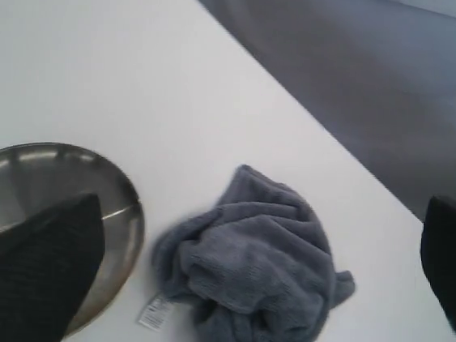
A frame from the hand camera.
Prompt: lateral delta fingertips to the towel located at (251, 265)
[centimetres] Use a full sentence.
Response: Taken left-right from the claw, the towel located at (251, 265) is located 0.6 centimeters to the left.

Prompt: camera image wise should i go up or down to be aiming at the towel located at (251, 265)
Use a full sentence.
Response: In the wrist camera image, pointing straight at the towel located at (251, 265) requires the gripper to move down.

